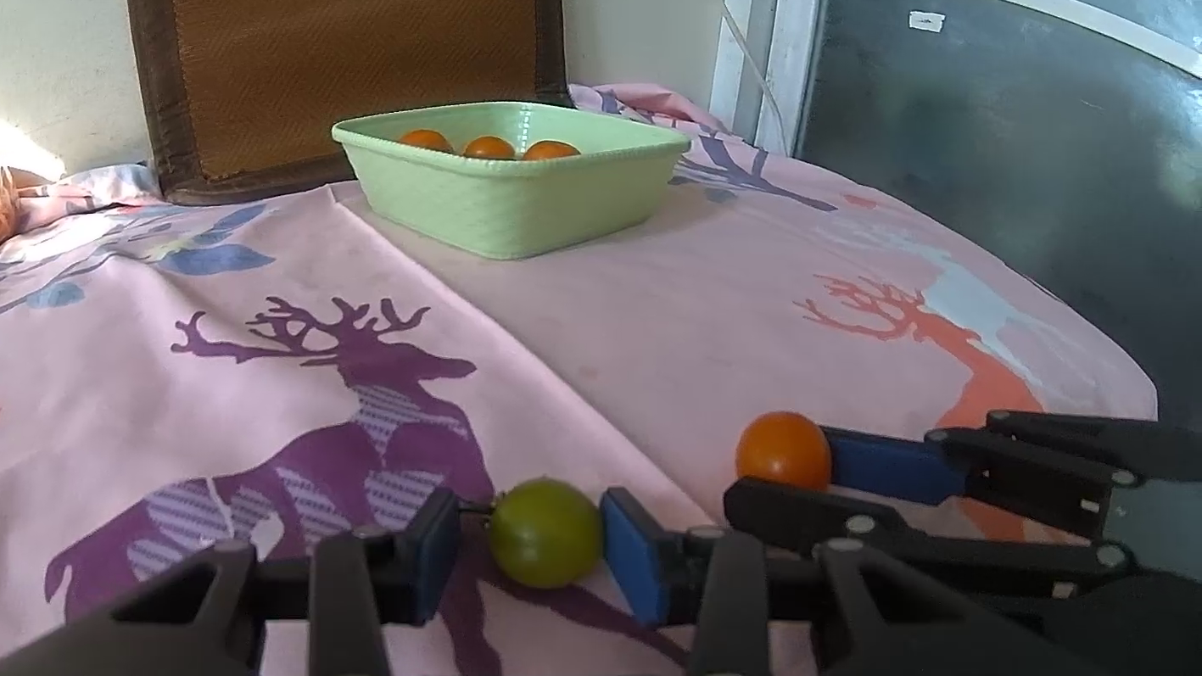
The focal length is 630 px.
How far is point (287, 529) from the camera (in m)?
0.154
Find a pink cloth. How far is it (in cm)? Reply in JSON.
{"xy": [143, 383], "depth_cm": 20.1}
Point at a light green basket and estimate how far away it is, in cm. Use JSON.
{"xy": [488, 208], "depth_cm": 28.4}
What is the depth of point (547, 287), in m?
0.285
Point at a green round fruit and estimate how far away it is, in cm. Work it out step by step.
Position in the image: (545, 525)
Edge pixels: (489, 533), (601, 533)
Apparent size = 601 - 489 = 112 px
Actual size: about 2.6 cm
Distance from the camera = focal length * actual size / apparent size = 630 * 2.6 / 112 = 14.6 cm
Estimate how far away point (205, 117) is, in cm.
42.6
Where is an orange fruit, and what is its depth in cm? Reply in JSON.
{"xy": [785, 449], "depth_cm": 16.6}
